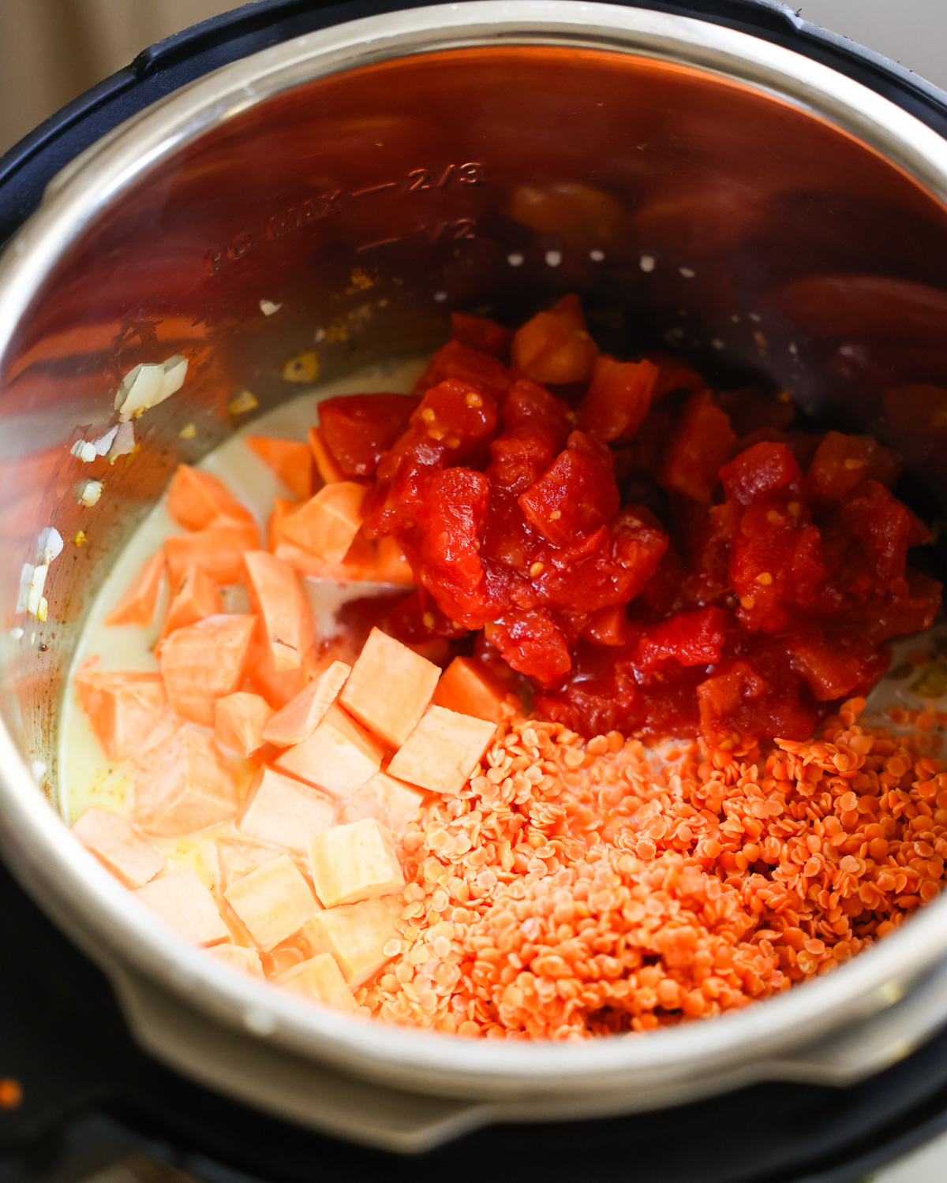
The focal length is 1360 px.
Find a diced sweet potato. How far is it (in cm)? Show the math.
Position in the image: (278, 608)
Endpoints: (260, 550), (297, 669)
Span in pixels = sqrt((297 - 260)**2 + (669 - 550)**2) = 125 px
Actual span ~ 2.6 cm
Distance from the camera = focal length * actual span / span in pixels = 1360 * 2.6 / 125 = 28.3 cm
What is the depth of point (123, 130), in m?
0.23
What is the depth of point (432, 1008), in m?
0.25
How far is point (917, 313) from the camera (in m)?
0.26
